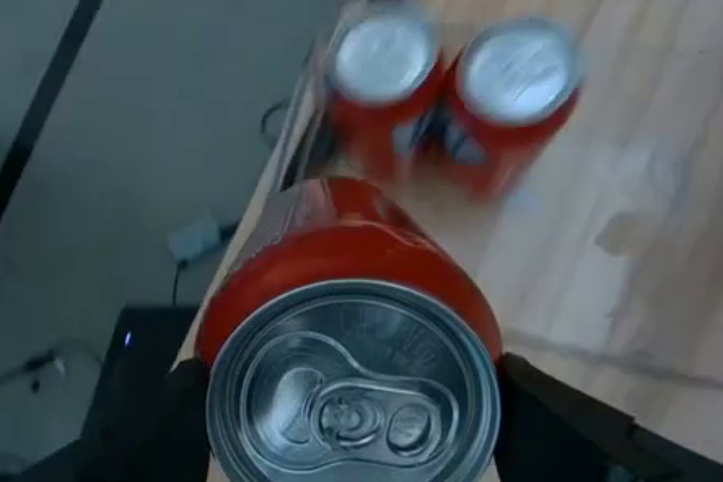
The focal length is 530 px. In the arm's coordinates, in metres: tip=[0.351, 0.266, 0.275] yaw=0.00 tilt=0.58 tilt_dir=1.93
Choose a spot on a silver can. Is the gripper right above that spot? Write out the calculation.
Silver can: at (352, 404)
Going straight down, the gripper lands at: (334, 386)
Error right in the picture ≈ 0.006 m
Error up in the picture ≈ -0.004 m
Picture right, in the arm's axes = (cos(yaw), sin(yaw)) = (cos(0.00), sin(0.00)) = (1.000, 0.000)
Picture up, in the arm's axes = (-sin(yaw), cos(yaw)) = (0.000, 1.000)
Move = error right × picture right + error up × picture up = 0.006 × (1.000, 0.000) + (-0.004) × (0.000, 1.000) = (0.006, -0.004) m
New position = tip + move = (0.351, 0.266) + (0.006, -0.004) = (0.357, 0.262) m
Distance to move = √(0.006² + (-0.004)²) = 0.007 m
Lined up (within 0.02 m)? 0.007 < 0.02, so yes
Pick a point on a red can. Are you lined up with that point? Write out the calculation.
Red can: at (515, 72)
Going straight down, the gripper lands at: (334, 386)
Error right in the picture ≈ 0.070 m
Error up in the picture ≈ 0.147 m
Picture right, in the arm's axes = (cos(yaw), sin(yaw)) = (cos(0.00), sin(0.00)) = (1.000, 0.000)
Picture up, in the arm's axes = (-sin(yaw), cos(yaw)) = (0.000, 1.000)
Move = error right × picture right + error up × picture up = 0.070 × (1.000, 0.000) + 0.147 × (0.000, 1.000) = (0.070, 0.147) m
New position = tip + move = (0.351, 0.266) + (0.070, 0.147) = (0.421, 0.413) m
Distance to move = √(0.070² + 0.147²) = 0.163 m
Lined up (within 0.02 m)? 0.163 ≥ 0.02, so no
